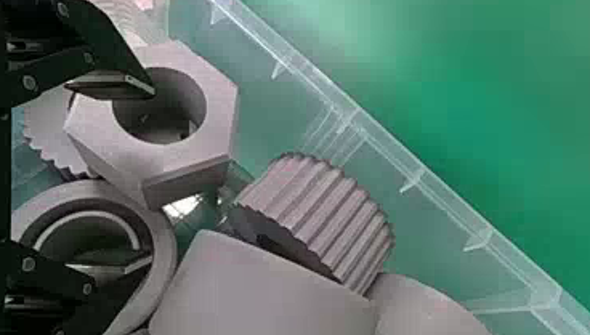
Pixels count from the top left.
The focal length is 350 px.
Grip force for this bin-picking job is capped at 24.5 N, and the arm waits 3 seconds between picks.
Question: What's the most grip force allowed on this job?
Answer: The grip force is capped at 24.5 N.

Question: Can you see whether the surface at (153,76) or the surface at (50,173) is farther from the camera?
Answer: the surface at (50,173)

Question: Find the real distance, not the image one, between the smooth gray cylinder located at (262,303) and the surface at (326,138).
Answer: approx. 105 millimetres

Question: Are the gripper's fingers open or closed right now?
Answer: Open

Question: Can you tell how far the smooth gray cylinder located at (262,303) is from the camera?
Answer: approx. 127 millimetres

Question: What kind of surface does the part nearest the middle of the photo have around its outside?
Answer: Ridges like gear teeth

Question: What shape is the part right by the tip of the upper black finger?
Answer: It is a six-sided block, like a nut, with a round hole through it.

